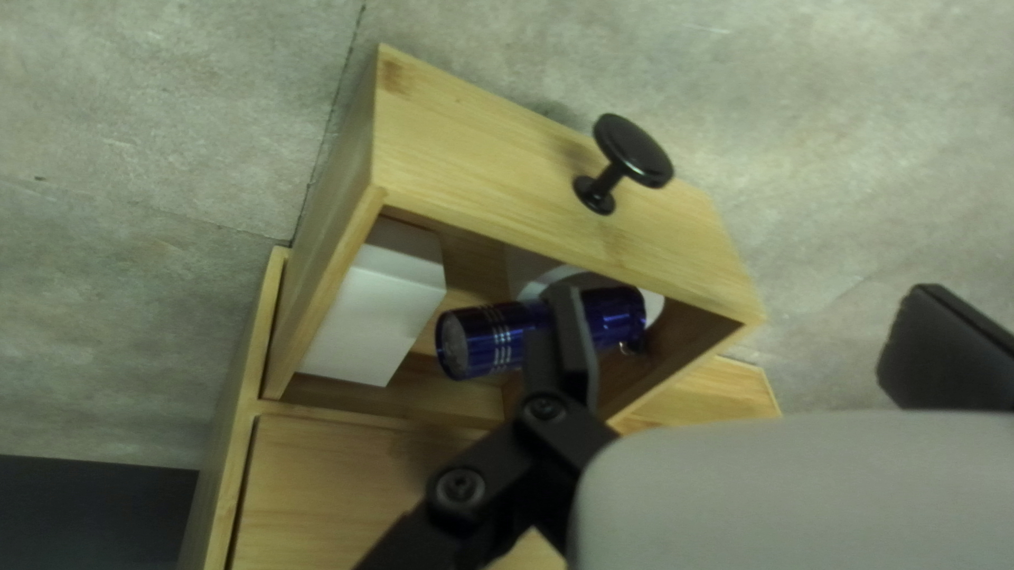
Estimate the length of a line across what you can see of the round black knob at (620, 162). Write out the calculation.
True size ≈ 3.1 cm
Opposite edges: (581, 202), (648, 135)
Apparent size = √((648 − 581)² + (202 − 135)²) = 95 px
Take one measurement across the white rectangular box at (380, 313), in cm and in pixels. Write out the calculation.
True size ≈ 7.0 cm
Opposite edges: (346, 380), (423, 231)
Apparent size = √((423 − 346)² + (380 − 231)²) = 168 px
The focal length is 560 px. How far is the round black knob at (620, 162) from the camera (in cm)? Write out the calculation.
Depth = focal length × true size ÷ apparent size = 560 × 3.1 ÷ 95 = 18.3 cm
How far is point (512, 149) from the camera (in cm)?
18.5
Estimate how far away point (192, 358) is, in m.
0.329
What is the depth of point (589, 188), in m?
0.191
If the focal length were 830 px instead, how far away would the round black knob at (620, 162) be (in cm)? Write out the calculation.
Depth = focal length × true size ÷ apparent size = 830 × 3.1 ÷ 95 = 27.1 cm
